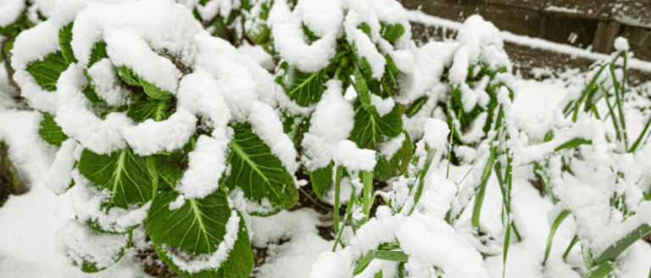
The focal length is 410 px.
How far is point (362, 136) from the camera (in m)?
0.919
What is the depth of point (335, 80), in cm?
92.0
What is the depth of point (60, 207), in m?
1.027
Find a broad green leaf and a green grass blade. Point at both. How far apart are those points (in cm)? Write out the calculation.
Broad green leaf: pixel (258, 170), depth ≈ 81.1 cm
Green grass blade: pixel (483, 187), depth ≈ 78.9 cm
Gap across the image ≈ 43.5 cm
Depth gap = 81.1 − 78.9 = 2.2 cm
Straight-line distance = √(gap across the image² + depth gap²) = √(43.5² + 2.2²) = 43.6 cm
